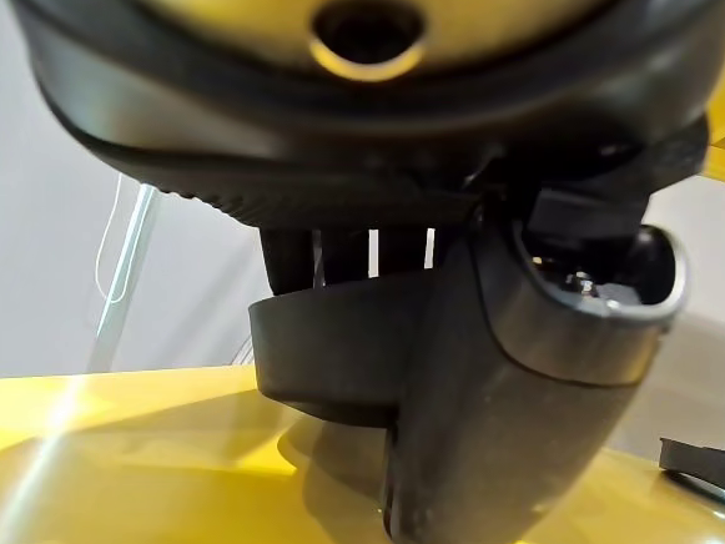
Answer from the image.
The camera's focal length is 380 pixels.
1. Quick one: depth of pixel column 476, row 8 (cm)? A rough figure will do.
Its depth is about 4 cm.
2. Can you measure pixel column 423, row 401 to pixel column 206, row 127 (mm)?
I get 58 mm.
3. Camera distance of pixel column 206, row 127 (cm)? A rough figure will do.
Maybe 5 cm.
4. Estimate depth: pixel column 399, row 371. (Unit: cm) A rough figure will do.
It's roughly 8 cm from the lens.
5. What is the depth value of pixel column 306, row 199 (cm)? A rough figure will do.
The depth is 7 cm.
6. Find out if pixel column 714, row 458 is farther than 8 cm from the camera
Yes.
